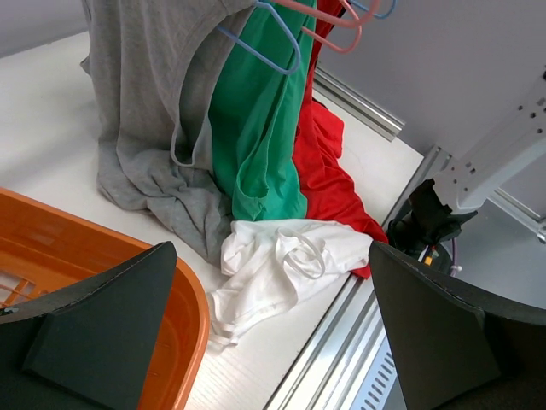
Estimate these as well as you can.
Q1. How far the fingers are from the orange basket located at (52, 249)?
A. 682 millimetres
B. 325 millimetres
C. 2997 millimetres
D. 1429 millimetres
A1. B

